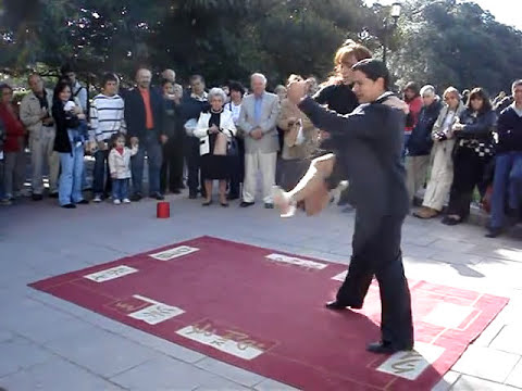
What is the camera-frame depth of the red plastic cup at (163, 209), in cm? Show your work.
Edges: (163, 200), (163, 218)
Physical size across the view ~ 22.1 cm
Size in the image = 218 - 200 = 18 px
Focal length ~ 600 px
Depth = focal length * physical size / size in the image = 600 * 22.1 / 18 = 736.7 cm
